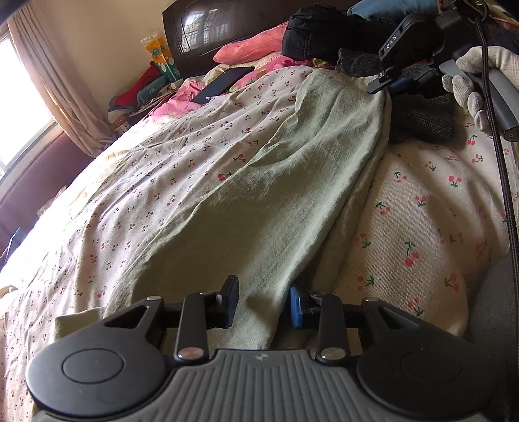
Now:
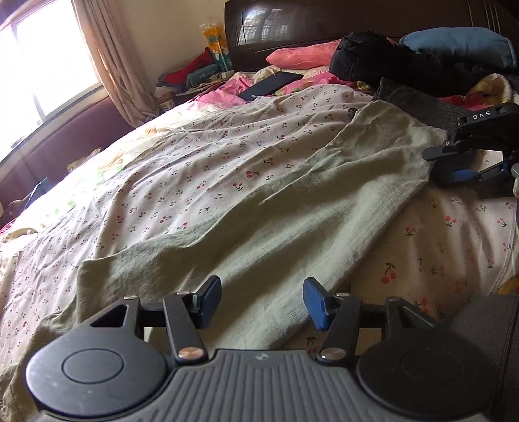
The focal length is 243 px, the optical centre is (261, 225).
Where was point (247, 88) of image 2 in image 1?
[199, 92]
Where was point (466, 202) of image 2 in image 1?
[460, 156]
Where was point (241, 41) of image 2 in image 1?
[184, 48]
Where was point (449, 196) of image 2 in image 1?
[443, 155]
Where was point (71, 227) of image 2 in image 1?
[47, 276]
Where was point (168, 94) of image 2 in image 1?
[122, 117]
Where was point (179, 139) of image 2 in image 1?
[139, 158]
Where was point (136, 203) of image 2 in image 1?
[106, 236]
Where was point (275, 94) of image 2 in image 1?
[229, 91]
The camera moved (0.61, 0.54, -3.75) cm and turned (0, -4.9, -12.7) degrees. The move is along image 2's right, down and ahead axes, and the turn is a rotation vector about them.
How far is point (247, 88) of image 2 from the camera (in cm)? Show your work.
Same point in image 1: (199, 92)
Lens distortion: too large to triangulate
Depth by eye ~ 85.7 cm
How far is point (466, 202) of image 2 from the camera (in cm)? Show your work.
Same point in image 1: (460, 156)
Lens distortion: too large to triangulate
Depth by eye ~ 20.8 cm
